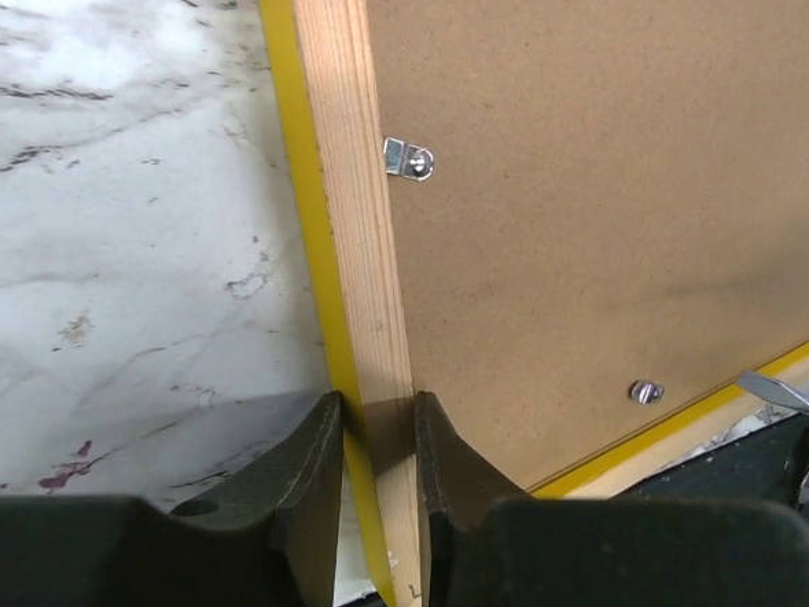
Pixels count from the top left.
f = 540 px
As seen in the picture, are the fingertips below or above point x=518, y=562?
In the picture, the fingertips are above point x=518, y=562.

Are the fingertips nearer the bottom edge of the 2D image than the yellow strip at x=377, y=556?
No.

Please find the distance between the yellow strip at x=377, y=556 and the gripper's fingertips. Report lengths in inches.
About 2.1 inches straight-line.

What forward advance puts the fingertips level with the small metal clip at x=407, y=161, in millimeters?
37 millimeters forward.

